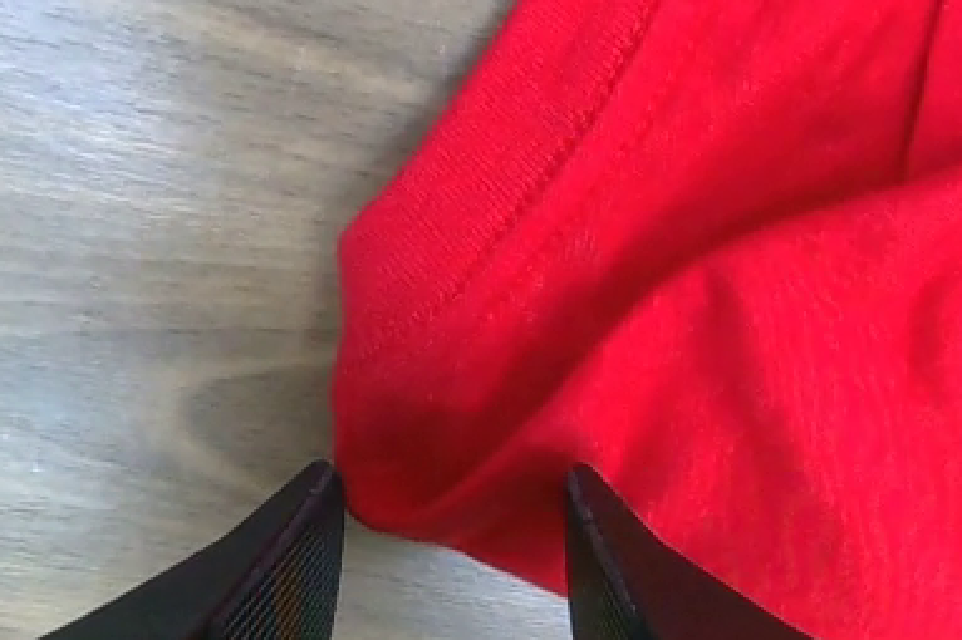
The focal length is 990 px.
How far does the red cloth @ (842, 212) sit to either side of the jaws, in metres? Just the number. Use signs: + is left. -0.057
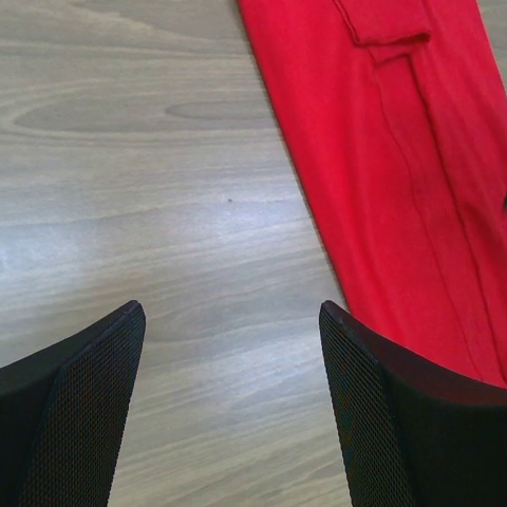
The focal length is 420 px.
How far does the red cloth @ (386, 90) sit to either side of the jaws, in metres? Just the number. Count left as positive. -0.126
